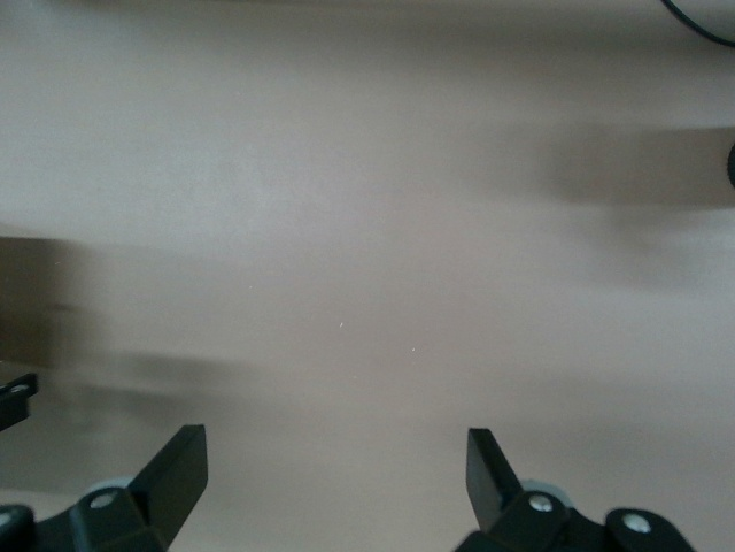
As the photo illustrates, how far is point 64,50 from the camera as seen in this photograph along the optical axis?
60.1 cm

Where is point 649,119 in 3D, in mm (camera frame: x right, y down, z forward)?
(341, -194, 538)

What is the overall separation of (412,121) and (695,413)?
0.51m

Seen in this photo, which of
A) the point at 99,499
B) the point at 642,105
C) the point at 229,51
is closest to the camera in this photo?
the point at 99,499

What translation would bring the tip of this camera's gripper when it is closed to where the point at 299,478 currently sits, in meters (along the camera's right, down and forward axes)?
(-0.085, 0.212, 0.434)

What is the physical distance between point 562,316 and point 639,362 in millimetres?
111

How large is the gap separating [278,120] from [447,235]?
0.872 feet

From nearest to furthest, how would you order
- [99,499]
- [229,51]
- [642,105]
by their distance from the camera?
[99,499] → [642,105] → [229,51]

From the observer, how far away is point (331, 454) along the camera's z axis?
1.943ft

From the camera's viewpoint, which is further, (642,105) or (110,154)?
(110,154)

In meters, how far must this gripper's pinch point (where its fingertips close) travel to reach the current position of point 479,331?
0.43

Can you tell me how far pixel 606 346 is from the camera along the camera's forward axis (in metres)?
0.55

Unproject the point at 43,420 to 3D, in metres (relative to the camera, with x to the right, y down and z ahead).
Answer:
(-0.467, 0.203, 0.627)

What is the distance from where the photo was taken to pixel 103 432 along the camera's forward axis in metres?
0.62

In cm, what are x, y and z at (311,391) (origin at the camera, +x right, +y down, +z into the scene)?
(-7.8, 15.1, 59.1)

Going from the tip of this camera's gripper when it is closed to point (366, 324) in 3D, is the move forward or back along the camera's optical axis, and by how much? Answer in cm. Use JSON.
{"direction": "forward", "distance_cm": 41.6}

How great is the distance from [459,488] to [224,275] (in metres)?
0.42

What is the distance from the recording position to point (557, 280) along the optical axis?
1.824ft

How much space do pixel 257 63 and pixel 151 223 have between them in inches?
10.11

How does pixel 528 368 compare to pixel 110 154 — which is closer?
pixel 528 368

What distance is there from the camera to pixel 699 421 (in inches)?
21.55

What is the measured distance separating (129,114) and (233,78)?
0.15m

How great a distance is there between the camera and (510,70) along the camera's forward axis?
55.0cm

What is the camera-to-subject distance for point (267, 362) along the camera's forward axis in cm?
59.5

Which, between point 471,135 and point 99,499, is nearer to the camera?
point 99,499

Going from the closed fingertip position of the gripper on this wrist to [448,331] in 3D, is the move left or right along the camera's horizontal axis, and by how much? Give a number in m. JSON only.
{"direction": "right", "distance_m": 0.111}

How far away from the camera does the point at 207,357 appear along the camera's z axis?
0.60m
